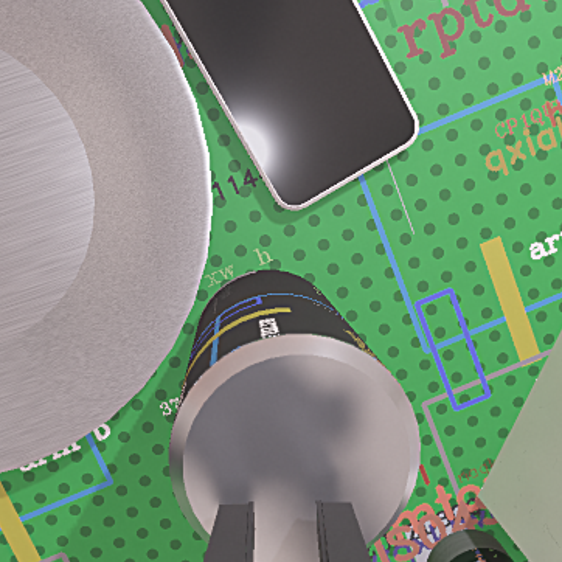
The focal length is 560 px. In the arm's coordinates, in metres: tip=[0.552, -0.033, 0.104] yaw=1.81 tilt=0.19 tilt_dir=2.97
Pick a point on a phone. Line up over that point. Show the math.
Phone: at (272, 34)
Spot straight below the gripper: (283, 504)
Offset right in the image ≈ 0.009 m
Offset up in the image ≈ 0.144 m
Image right, in the arm's axes = (cos(yaw), sin(yaw)) = (cos(1.81), sin(1.81)) = (-0.237, 0.972)
Image up, in the arm's axes = (-sin(yaw), cos(yaw)) = (-0.972, -0.237)
Move = offset right · image right + offset up · image up = 0.009 · (-0.237, 0.972) + 0.144 · (-0.972, -0.237) = (-0.142, -0.025) m
New position = tip + move = (0.552, -0.033) + (-0.142, -0.025) = (0.410, -0.058) m
Length of the move = √((-0.142)² + (-0.025)²) = 0.144 m
Lined up already (within 0.02 m)? 0.144 ≥ 0.02, so no
